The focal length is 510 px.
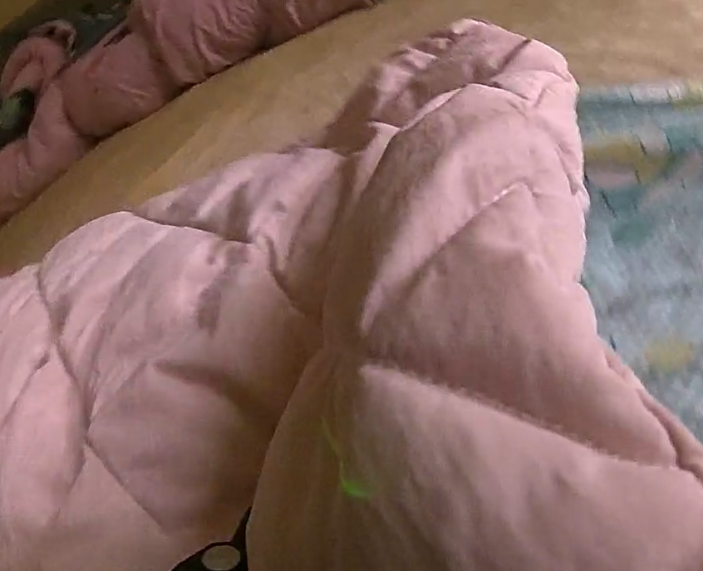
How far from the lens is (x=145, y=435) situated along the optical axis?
151 mm

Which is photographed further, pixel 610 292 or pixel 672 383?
pixel 610 292

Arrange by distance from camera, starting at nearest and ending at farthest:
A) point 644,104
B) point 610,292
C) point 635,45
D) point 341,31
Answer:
point 610,292
point 644,104
point 635,45
point 341,31

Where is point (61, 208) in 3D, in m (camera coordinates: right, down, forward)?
(-0.556, -0.157, 0.861)

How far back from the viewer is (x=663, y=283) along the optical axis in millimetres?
188

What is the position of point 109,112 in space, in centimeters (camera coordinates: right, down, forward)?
(-61.2, -43.7, 112.9)

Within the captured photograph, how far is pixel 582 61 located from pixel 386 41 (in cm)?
35.3

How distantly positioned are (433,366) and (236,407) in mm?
89

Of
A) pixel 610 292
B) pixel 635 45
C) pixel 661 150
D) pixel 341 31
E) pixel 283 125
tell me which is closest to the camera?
pixel 610 292

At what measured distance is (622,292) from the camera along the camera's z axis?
194 millimetres

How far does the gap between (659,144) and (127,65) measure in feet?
3.888

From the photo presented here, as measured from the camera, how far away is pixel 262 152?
0.511 m

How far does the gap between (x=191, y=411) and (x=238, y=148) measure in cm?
45.0

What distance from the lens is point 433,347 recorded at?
0.081 meters

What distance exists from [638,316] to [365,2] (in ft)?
3.338

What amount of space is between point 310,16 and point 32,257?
71.2 cm

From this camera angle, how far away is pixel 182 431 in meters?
0.150

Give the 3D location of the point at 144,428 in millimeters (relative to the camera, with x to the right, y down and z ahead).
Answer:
(-68, 44, 152)

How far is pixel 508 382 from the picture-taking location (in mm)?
73

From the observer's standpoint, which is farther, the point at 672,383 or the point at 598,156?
the point at 598,156

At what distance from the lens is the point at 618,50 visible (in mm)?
393

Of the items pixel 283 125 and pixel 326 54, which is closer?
pixel 283 125

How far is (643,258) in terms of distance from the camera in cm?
20.3
